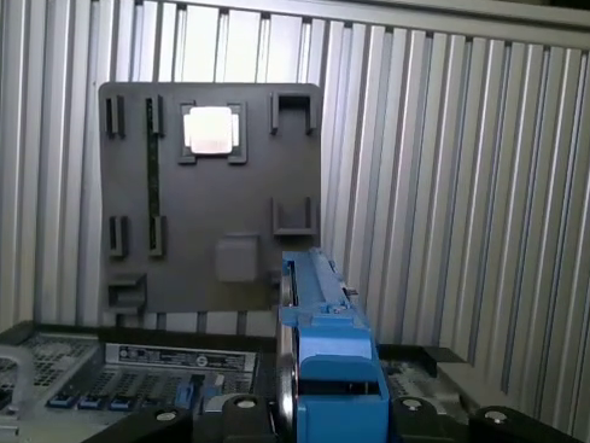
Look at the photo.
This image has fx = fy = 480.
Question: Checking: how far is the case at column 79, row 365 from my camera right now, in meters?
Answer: ~0.384 meters.

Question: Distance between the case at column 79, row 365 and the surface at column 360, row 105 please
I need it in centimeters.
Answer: ~34.4 centimeters.

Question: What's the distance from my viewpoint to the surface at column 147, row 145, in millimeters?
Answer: ~435 millimeters.

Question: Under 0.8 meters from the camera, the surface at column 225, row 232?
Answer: Yes.

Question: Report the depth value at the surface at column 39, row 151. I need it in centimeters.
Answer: ~44.4 centimeters.

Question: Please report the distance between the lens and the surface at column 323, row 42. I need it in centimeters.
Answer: ~46.0 centimeters.

